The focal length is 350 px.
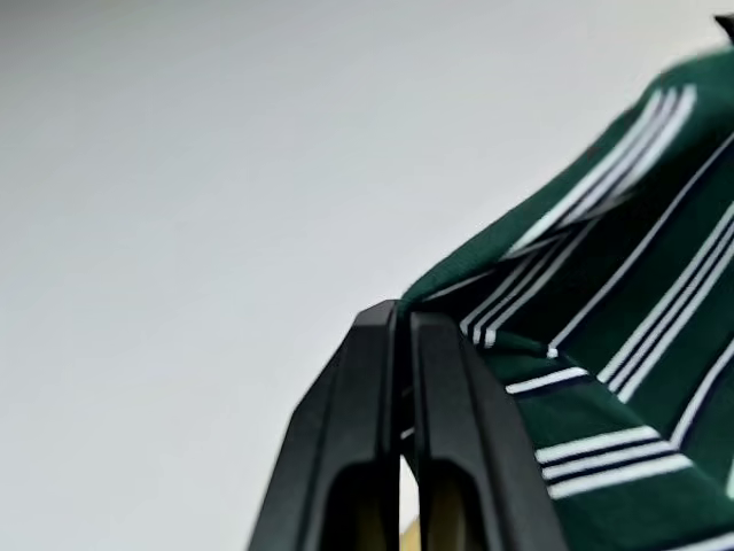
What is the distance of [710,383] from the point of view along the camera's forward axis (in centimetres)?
12.6

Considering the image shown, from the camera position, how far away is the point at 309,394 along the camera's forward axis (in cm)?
6.3

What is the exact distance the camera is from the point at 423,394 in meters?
0.06

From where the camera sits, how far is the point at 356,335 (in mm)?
74

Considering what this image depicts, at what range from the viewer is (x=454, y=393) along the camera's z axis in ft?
0.20
